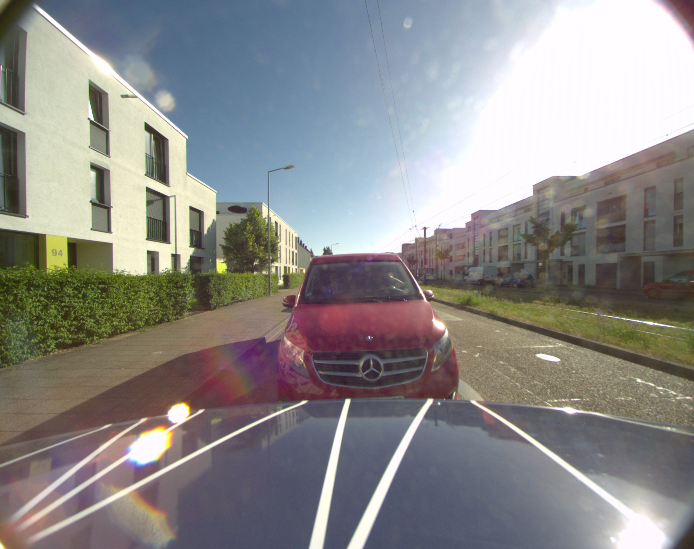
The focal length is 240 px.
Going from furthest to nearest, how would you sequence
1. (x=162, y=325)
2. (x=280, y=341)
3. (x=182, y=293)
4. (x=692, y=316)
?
(x=692, y=316) → (x=182, y=293) → (x=162, y=325) → (x=280, y=341)

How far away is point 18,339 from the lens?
387 centimetres

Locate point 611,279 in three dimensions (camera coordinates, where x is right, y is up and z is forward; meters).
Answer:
(25.39, -0.22, 23.56)

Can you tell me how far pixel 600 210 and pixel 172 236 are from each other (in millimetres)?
36715

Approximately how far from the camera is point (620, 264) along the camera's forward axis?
19666 millimetres

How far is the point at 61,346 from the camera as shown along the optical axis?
4515mm

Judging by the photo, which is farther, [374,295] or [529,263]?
[529,263]

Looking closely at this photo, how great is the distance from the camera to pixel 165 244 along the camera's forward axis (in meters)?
12.1

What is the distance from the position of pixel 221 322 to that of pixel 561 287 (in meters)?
30.2

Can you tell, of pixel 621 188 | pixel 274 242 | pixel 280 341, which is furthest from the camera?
pixel 621 188

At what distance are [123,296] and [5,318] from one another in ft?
6.73

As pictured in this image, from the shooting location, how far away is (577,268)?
87.6 ft

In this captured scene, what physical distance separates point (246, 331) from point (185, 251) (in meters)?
9.47

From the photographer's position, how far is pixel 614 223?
22.9m

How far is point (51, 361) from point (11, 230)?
193 inches

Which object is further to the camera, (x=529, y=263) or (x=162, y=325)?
(x=529, y=263)

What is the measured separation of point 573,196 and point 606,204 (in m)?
3.15

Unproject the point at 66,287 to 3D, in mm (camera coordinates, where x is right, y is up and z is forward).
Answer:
(-5218, -191, 4506)

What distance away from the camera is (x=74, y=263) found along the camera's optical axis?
9.05 metres

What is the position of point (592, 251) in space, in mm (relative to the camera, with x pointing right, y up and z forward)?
(25046, 2605, 25041)

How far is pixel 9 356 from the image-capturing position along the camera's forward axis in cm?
379

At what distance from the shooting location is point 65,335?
180 inches

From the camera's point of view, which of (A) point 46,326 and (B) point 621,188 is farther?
(B) point 621,188
